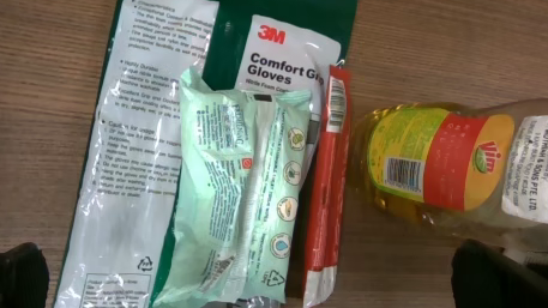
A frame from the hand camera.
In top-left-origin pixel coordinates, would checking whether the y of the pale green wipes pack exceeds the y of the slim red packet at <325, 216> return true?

no

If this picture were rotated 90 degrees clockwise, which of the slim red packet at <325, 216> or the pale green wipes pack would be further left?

the slim red packet

